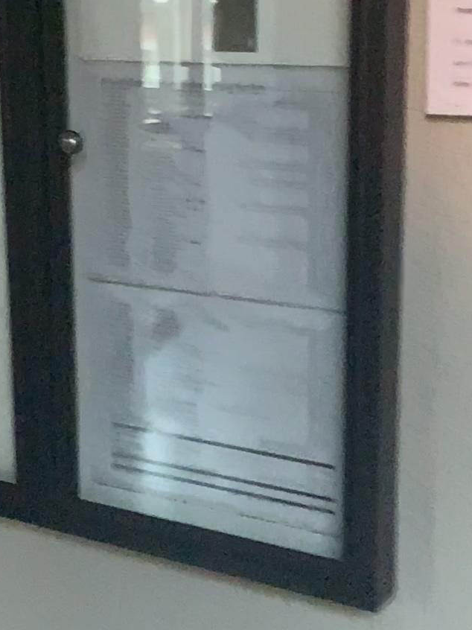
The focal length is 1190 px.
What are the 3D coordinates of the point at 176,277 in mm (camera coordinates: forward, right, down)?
(1609, -80, -52)

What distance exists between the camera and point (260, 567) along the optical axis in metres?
1.59

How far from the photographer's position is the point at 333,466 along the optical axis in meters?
1.55

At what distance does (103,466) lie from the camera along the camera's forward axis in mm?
1734

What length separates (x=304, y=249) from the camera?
1503 millimetres

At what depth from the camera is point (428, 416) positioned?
57.8 inches

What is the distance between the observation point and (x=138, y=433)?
1700mm

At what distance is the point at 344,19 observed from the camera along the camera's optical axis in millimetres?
1384

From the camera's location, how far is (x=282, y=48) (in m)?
1.46

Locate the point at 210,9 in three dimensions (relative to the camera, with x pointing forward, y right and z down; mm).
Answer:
(1499, -33, -391)

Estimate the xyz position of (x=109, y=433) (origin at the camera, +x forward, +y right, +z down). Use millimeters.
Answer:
(1719, -179, 168)

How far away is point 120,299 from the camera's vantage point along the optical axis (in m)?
1.66
